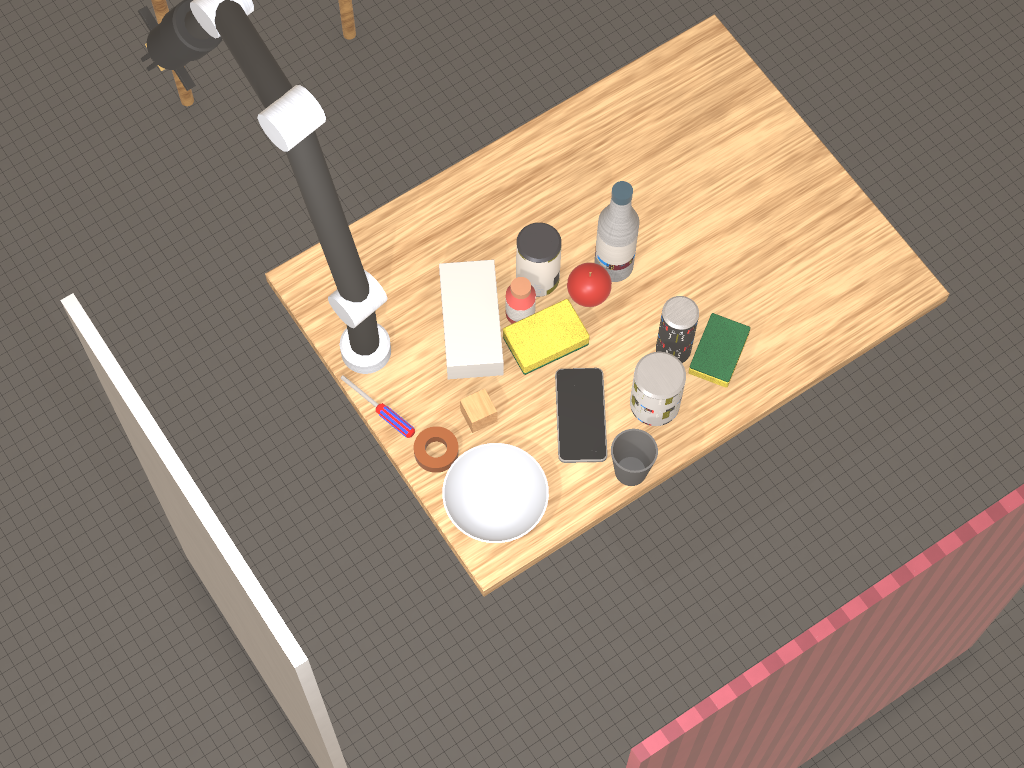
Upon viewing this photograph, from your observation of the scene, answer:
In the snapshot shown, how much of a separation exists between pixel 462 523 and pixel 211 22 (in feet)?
2.554

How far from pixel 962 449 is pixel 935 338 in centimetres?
24.3

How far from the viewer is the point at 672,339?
108.26 inches

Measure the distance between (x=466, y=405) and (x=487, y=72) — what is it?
151.6 cm

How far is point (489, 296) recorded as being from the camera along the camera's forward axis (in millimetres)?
2824

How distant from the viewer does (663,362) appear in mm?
2715

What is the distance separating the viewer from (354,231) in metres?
2.920

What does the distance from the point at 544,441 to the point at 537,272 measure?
24.8 centimetres

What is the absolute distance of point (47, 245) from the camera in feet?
12.920

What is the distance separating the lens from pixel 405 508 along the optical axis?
12.185ft

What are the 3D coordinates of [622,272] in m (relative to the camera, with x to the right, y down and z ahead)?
(0.166, -0.167, 2.862)

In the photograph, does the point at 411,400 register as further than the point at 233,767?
No

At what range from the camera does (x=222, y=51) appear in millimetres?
4125

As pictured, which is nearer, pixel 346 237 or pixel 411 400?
pixel 346 237

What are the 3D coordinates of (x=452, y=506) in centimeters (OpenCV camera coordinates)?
(-8.5, 17.5, 272.4)

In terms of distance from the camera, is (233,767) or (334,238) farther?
(233,767)

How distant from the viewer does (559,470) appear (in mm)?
2768
